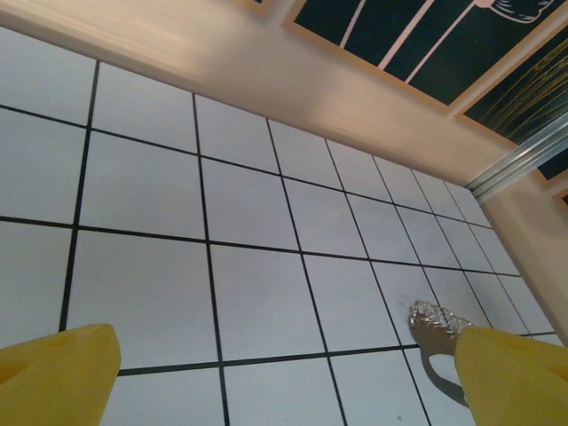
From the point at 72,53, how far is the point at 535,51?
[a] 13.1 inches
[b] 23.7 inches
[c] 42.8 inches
[b] 23.7 inches

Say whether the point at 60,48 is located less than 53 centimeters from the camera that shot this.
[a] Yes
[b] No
[a] Yes

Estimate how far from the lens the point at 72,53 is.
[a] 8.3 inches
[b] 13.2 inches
[b] 13.2 inches

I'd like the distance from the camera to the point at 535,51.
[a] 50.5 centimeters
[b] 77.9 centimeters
[a] 50.5 centimeters

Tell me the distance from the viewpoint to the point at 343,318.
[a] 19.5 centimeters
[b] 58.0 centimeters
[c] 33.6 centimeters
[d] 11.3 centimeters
[c] 33.6 centimeters

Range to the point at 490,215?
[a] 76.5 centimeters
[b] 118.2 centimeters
[a] 76.5 centimeters

